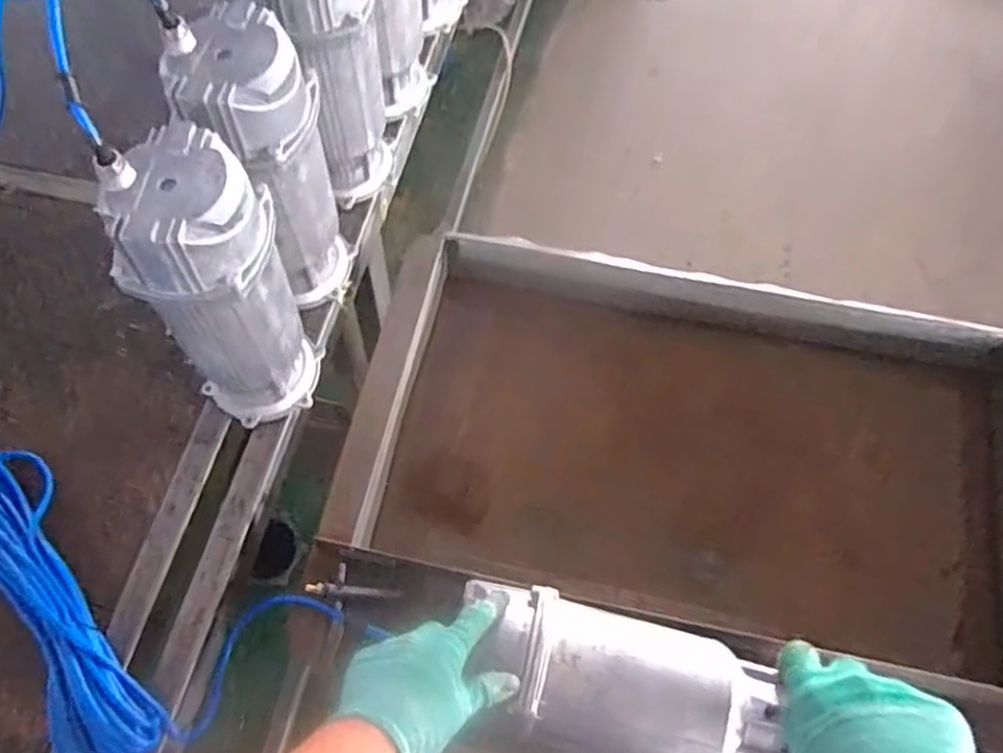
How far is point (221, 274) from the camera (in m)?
0.651
